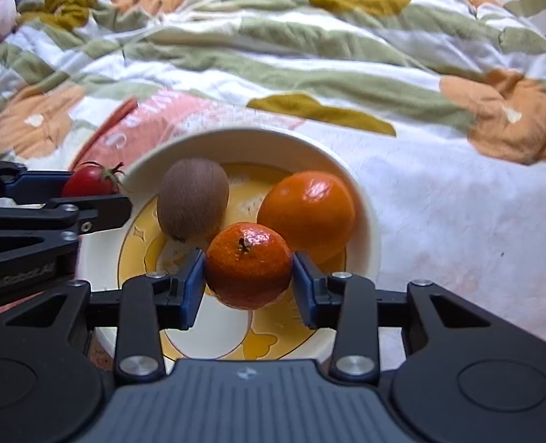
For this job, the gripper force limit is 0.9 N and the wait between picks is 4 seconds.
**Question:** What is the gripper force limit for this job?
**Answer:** The gripper force limit is 0.9 N.

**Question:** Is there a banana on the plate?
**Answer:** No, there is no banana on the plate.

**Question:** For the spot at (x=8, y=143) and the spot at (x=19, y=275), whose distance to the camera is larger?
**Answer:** The spot at (x=8, y=143)

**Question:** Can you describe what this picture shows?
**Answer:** A black gripper is at an orange fruit over a round plate that also has another orange fruit and a brown one, on a patterned cloth, with a small red fruit near black hardware at the left.

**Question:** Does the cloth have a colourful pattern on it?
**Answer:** Yes, the cloth has a colourful pattern.

